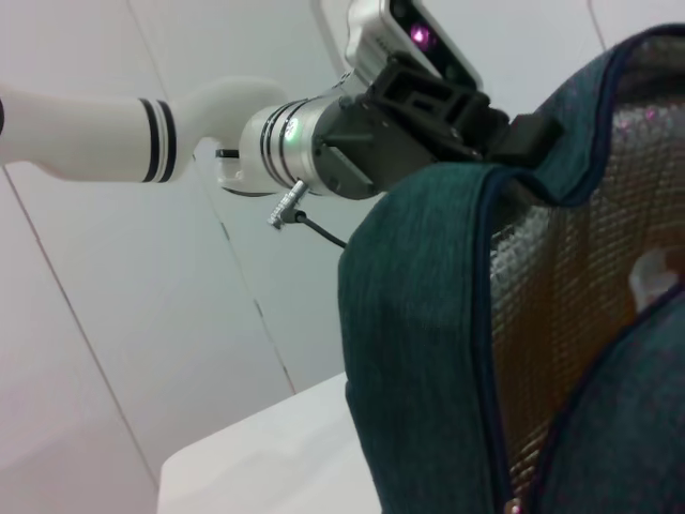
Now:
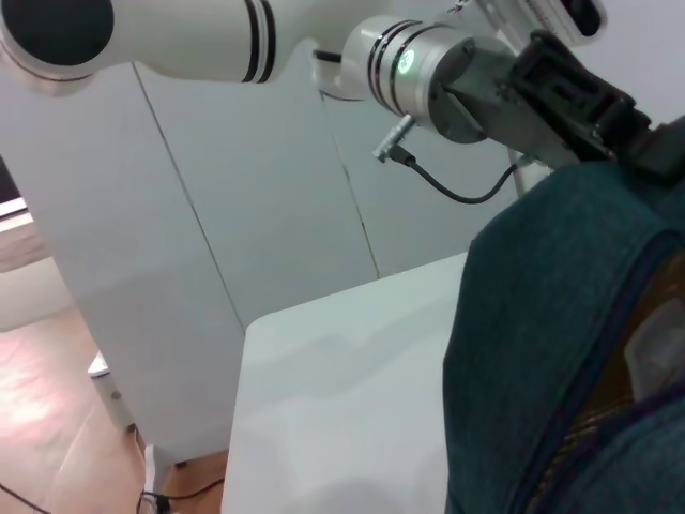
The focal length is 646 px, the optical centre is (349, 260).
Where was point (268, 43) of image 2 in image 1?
[168, 143]
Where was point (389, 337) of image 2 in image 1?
[320, 444]
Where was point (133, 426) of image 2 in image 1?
out of view
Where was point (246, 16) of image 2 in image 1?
[144, 117]
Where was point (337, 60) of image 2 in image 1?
[236, 155]
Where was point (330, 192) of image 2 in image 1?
[244, 330]
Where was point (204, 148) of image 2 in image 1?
[108, 299]
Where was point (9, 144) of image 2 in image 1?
out of view
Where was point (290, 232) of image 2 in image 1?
[205, 378]
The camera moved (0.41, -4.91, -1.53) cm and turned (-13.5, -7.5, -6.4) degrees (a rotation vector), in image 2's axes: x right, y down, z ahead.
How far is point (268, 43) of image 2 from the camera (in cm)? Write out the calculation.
In image 1: (168, 143)
Lens distortion: small
With the camera's turn undone = (168, 143) rotated by (13.5, 7.5, 6.4) degrees = (270, -35)
Parallax in y = -35 - 43 = -78 px
Pixels from centre = -35 - 260 = -295 px
Depth = (focal length * move down - pixels from centre * move ahead) / parallax = (646 * (-4.91) - (-295) * (-1.53)) / (-78) = (-3171.86 - 451.35) / (-78) = -3623.21 / (-78) = 46.5 cm
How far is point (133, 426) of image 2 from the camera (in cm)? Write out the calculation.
In image 1: out of view, so can't triangulate
Depth by eye ~ 196.3 cm
